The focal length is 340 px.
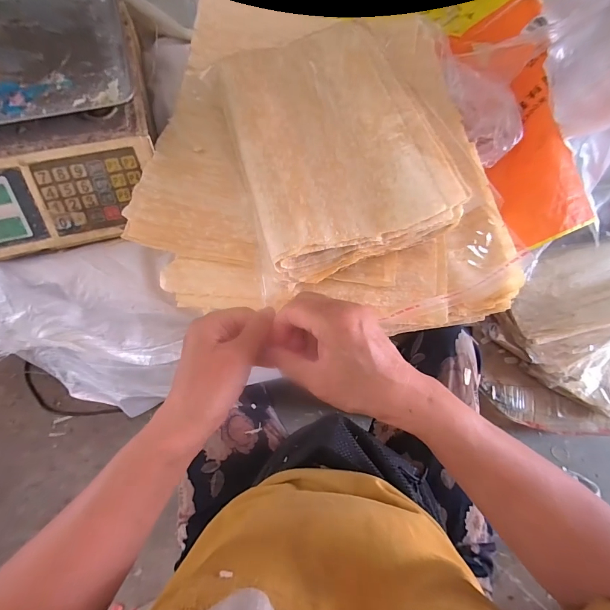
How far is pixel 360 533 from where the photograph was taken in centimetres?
29.8

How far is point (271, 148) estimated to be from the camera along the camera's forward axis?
0.341 metres

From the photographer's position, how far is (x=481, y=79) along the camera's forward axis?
15.98 inches

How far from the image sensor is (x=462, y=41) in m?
0.492

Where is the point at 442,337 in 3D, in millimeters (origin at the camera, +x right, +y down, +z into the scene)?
(207, 49, 507)

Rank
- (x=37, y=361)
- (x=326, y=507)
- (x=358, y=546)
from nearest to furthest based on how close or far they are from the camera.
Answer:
(x=358, y=546), (x=326, y=507), (x=37, y=361)

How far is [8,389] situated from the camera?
91.5cm

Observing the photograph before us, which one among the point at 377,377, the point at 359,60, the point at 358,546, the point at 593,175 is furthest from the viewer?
the point at 593,175

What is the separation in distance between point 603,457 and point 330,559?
3.158 feet

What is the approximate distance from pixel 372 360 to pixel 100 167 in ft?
1.159

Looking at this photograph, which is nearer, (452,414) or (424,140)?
(452,414)

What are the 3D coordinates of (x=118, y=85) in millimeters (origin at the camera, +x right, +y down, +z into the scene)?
(-200, -235, 360)

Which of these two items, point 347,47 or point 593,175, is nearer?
point 347,47

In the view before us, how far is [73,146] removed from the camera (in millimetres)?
353

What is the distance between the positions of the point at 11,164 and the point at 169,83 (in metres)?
0.218

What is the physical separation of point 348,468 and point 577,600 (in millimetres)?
228

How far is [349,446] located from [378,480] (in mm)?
50

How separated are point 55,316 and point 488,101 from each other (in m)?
0.604

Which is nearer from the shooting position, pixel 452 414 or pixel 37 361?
pixel 452 414

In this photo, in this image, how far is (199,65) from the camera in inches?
16.22

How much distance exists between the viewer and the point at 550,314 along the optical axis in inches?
29.05

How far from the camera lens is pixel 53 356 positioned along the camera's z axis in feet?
1.721

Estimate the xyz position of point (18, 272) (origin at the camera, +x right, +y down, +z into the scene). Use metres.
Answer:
(-0.328, -0.038, 0.386)
